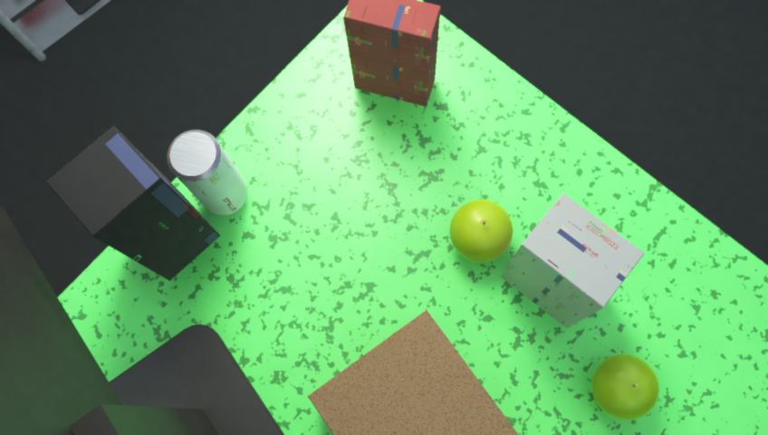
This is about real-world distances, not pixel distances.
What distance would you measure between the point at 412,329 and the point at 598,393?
0.20 m

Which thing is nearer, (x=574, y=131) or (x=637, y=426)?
(x=637, y=426)

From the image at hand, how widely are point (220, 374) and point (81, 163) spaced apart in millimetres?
273

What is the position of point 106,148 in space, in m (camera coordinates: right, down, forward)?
(-0.240, -0.060, 0.649)

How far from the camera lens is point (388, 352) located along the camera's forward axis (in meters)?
0.71

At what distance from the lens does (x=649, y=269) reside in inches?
32.22

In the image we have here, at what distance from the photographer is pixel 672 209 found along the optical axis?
2.739 ft

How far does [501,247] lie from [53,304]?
17.00 inches

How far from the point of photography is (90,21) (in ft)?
6.44

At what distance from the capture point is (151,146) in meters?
1.87

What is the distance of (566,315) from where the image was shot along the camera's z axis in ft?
2.50

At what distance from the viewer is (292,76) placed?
89.1cm

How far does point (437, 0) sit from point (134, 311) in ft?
4.49

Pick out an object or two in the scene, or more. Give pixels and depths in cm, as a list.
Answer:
- can (207, 171): 72.3 cm

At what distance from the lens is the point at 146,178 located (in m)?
0.64

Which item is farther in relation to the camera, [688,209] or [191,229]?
[688,209]

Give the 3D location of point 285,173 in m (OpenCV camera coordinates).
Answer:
(-0.112, -0.050, 0.860)

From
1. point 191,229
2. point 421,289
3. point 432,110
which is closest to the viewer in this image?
point 191,229
